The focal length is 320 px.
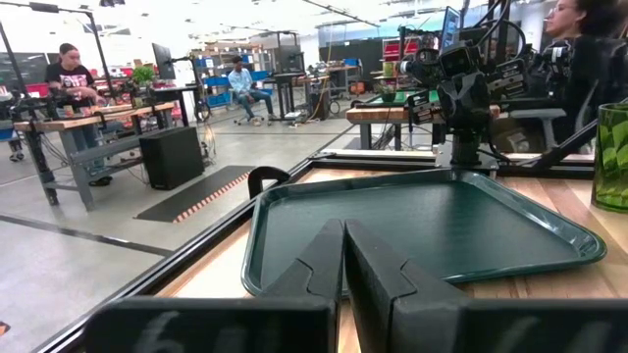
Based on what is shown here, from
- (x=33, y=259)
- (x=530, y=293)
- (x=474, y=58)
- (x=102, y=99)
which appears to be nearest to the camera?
(x=530, y=293)

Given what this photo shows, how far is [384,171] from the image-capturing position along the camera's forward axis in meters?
0.77

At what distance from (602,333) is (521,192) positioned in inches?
25.50

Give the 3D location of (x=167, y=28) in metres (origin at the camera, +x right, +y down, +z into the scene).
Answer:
(-2.486, -2.509, 5.267)

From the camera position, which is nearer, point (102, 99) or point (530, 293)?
point (530, 293)

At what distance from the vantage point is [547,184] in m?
0.60

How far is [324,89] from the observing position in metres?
5.64

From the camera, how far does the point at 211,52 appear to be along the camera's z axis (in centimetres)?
549.8

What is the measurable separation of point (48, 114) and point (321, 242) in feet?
13.26

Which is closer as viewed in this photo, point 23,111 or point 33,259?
point 33,259

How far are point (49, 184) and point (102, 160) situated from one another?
57.9cm

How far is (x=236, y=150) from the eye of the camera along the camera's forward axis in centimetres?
462.8

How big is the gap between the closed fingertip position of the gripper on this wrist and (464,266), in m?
0.34

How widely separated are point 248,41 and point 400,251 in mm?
5893

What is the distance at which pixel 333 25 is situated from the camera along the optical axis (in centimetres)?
538.1

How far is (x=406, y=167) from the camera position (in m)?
0.75

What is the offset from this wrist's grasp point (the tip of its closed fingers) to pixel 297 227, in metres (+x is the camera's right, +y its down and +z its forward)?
(-0.041, 0.063, 0.422)

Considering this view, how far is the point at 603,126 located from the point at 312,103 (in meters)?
5.52

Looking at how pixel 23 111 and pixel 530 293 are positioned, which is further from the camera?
pixel 23 111

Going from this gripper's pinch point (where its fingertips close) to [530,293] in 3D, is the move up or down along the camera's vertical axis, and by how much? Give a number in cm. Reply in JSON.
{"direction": "down", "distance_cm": 10.5}

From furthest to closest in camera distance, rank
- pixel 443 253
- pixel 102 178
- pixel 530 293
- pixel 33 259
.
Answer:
1. pixel 102 178
2. pixel 33 259
3. pixel 443 253
4. pixel 530 293

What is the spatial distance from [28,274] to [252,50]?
4.66 meters

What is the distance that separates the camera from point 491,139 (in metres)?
0.66

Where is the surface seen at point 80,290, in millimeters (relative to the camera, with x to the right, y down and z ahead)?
(-1396, 665, 1866)

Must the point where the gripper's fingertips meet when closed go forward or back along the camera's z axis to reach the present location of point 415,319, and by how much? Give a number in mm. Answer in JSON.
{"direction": "back", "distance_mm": 58}

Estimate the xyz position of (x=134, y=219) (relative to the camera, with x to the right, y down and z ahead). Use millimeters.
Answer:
(-1600, 356, 2790)

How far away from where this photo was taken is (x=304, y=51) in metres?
5.61
